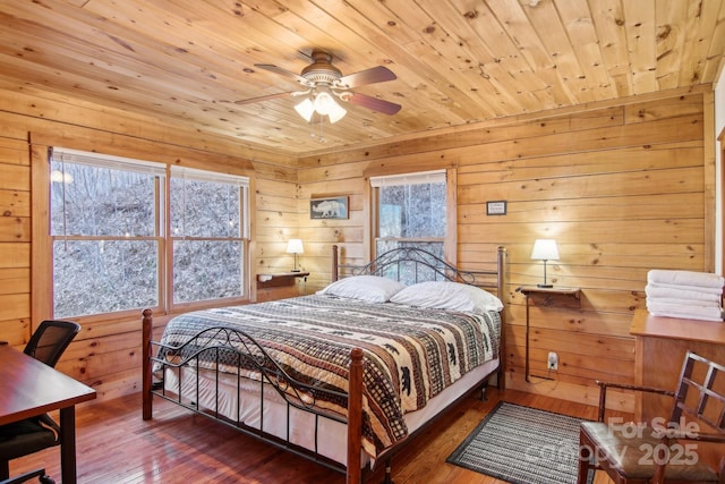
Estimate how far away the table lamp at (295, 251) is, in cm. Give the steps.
Opposite edges: (295, 238), (295, 272)
Real size ≈ 40.9 cm
Size in the image = 272 - 238 = 34 px
Focal length ≈ 420 px
Depth = focal length * real size / size in the image = 420 * 40.9 / 34 = 505.2 cm
